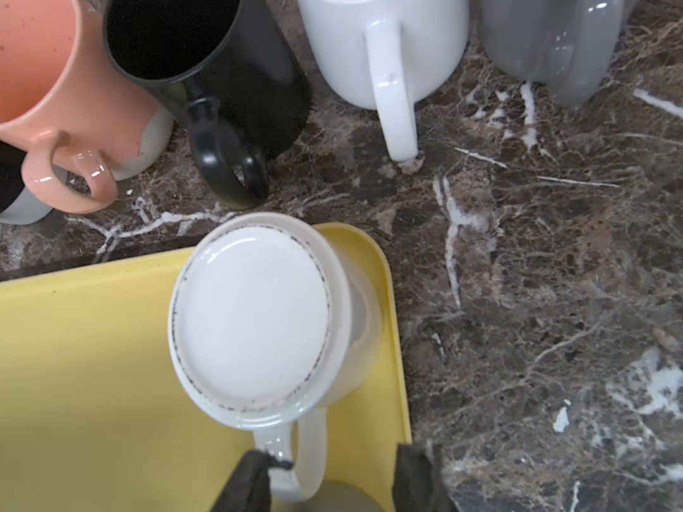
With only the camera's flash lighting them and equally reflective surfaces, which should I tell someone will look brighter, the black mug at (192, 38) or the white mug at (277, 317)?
The white mug.
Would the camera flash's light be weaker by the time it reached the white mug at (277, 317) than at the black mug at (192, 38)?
No.
